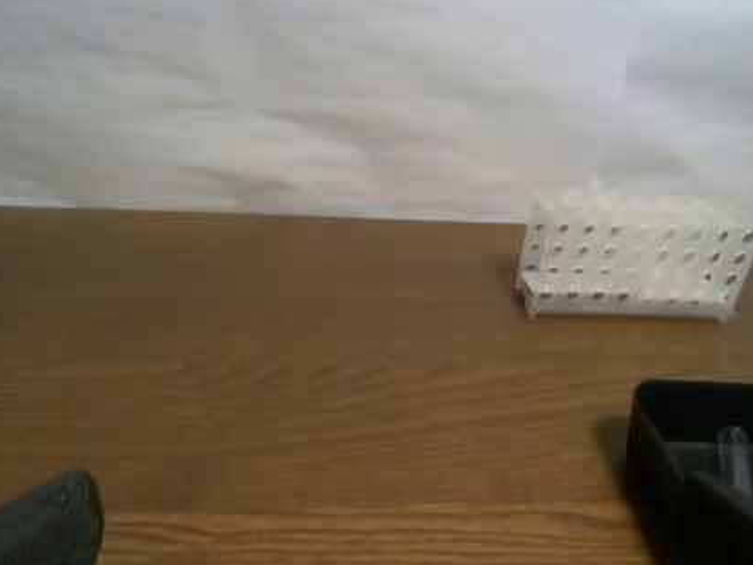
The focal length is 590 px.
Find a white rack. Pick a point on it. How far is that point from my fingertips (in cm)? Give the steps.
Where the fingertips would meet: pixel (383, 508), depth ≈ 9.6 cm
White rack: pixel (625, 254), depth ≈ 47.3 cm
Forward = object depth − fingertip depth = 47.3 − 9.6 = 37.7 cm
Right of the fingertips ≈ 19.6 cm
Down from the fingertips ≈ -6.6 cm
Straight-line distance = √(forward² + right² + down²) = √(37.7² + 19.6² + (-6.6)²) = 43.0 cm
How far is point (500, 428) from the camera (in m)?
0.368
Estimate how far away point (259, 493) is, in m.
0.312
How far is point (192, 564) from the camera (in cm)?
27.4
